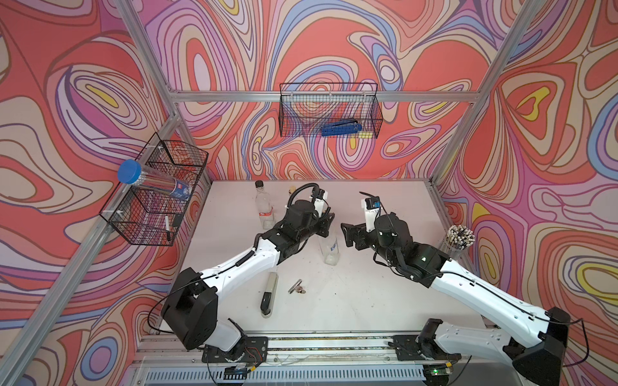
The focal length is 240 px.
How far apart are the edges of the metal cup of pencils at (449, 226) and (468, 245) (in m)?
0.082
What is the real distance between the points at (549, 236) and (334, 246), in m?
0.616
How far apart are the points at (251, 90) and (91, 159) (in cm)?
55.9
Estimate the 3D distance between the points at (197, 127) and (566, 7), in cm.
124.2
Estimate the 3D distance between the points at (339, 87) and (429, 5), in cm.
35.6
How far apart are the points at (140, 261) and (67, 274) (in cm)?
25.1
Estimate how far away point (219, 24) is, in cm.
75.7
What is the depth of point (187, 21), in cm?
74.2
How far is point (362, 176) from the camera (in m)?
1.243
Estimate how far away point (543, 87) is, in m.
0.677
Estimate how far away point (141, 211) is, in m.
0.734
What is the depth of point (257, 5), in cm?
72.6
